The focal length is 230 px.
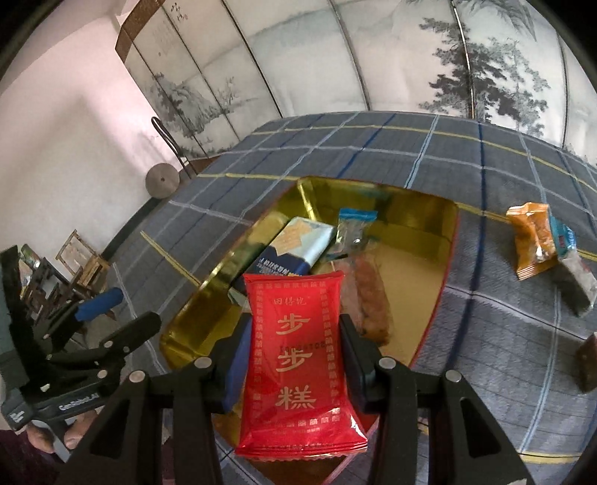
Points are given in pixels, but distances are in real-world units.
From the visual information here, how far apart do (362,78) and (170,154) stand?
8.698 feet

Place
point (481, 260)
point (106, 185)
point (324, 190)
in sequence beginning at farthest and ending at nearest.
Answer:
point (106, 185), point (324, 190), point (481, 260)

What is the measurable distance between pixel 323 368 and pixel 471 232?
0.20 metres

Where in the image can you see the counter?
[485, 336]

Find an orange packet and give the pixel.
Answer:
(532,239)

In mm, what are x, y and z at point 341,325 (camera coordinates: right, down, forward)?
(21, 30, 98)

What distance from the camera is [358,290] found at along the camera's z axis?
17.2cm

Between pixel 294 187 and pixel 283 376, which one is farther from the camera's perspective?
pixel 294 187

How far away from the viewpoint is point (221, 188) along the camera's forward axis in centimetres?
43.9

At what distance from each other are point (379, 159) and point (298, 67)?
0.93 m

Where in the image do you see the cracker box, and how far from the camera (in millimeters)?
[299, 243], 232 millimeters

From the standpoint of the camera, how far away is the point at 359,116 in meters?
0.47

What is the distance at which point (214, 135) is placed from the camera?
156.1 centimetres

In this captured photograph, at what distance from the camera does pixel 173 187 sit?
257.1 centimetres

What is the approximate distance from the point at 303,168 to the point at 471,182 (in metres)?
0.27

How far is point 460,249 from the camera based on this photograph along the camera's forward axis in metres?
0.18

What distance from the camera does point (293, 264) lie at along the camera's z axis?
0.710ft

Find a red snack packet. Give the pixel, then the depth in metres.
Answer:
(299, 358), 0.094 metres

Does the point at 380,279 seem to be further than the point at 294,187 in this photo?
No

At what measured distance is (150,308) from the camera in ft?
0.93

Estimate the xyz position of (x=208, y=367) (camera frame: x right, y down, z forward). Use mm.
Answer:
(-30, 39, 70)

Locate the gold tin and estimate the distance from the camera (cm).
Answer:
(444, 239), 18.4 cm
